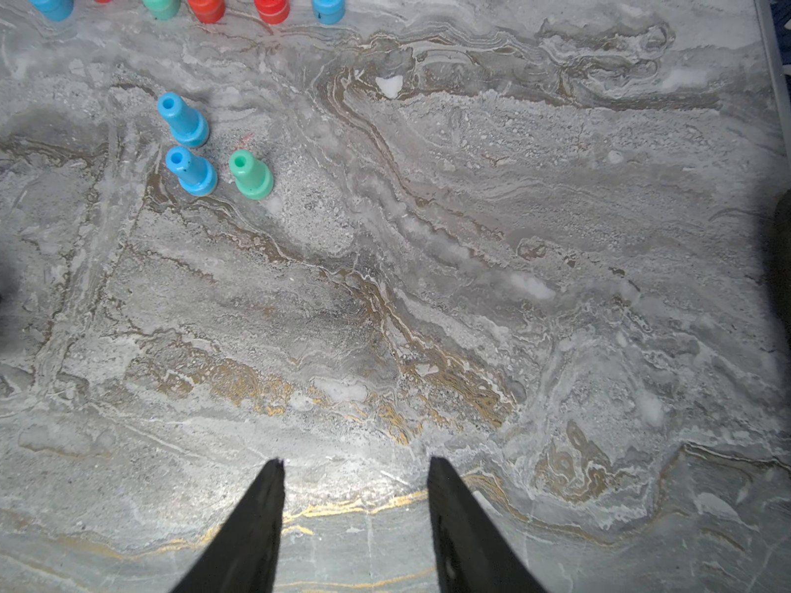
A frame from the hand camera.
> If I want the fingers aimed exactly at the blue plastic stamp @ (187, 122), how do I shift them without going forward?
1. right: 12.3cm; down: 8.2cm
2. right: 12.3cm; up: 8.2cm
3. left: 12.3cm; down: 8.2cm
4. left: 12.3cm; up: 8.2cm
4. left: 12.3cm; up: 8.2cm
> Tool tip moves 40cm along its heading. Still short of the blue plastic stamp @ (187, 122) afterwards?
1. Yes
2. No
2. No
